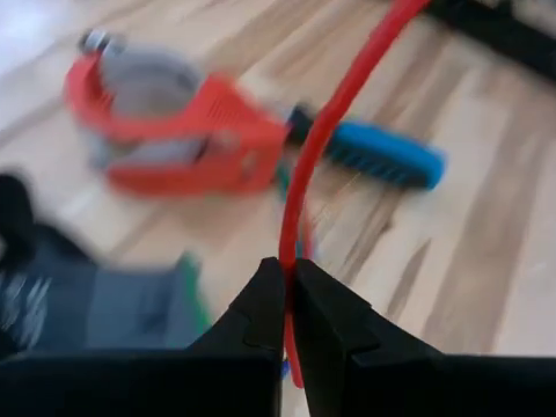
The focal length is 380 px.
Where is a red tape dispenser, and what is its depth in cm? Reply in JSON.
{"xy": [184, 140], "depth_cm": 21.1}
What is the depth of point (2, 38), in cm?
30.2
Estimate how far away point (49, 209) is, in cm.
23.5
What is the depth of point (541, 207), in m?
0.311
